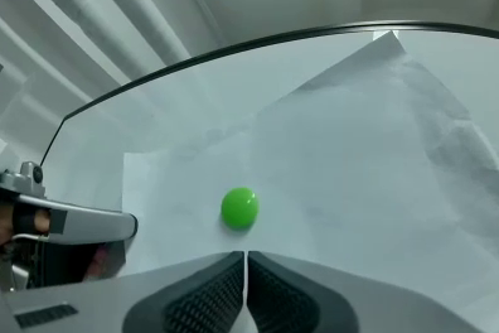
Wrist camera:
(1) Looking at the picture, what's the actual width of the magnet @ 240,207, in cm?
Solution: 2.8 centimetres
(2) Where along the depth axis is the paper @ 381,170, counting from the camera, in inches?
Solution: 4.6 inches
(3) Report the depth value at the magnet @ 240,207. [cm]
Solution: 13.5 centimetres
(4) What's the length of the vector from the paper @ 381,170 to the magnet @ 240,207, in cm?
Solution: 10.4 centimetres
